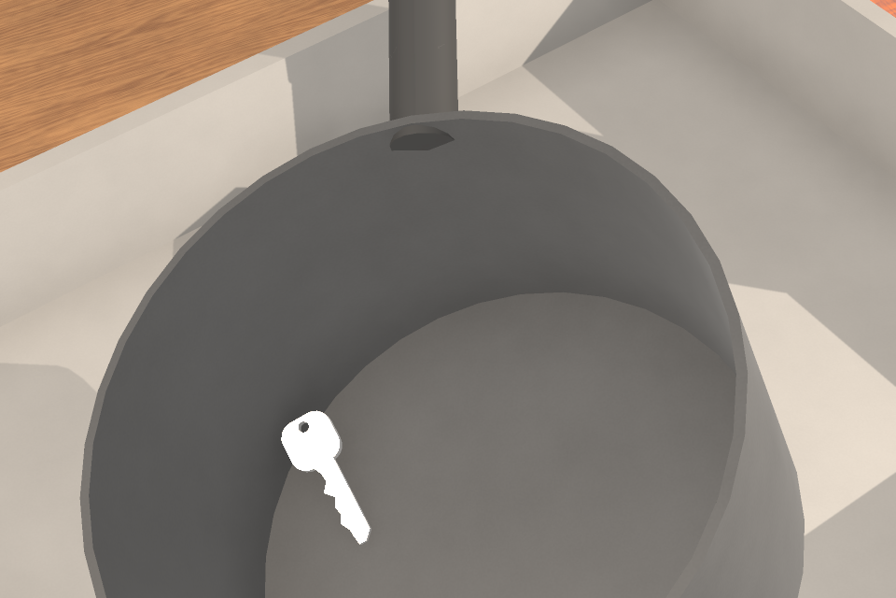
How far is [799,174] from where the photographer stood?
28.23 inches

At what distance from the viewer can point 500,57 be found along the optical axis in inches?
29.97

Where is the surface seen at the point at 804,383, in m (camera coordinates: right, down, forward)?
(0.148, 0.035, 0.636)

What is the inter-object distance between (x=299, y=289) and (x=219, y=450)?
2.43 inches

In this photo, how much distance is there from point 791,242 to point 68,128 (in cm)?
123.3

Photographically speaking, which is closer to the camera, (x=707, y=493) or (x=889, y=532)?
(x=707, y=493)

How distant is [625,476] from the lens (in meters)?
0.516

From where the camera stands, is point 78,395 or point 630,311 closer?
point 630,311

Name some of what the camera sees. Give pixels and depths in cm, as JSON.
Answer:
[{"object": "key", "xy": [322, 459], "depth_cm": 54.6}]

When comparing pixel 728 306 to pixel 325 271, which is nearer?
pixel 728 306

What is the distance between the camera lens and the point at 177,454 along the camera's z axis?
50.2 cm

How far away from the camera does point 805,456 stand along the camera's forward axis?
61.2 cm

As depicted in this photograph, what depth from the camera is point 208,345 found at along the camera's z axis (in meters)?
0.508

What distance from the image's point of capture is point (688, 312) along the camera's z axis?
512 millimetres

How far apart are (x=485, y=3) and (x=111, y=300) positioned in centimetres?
22.5

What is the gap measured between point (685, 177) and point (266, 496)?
10.81 inches

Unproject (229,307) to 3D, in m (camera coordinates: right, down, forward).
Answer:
(-0.073, 0.003, 0.508)

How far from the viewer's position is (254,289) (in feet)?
1.678
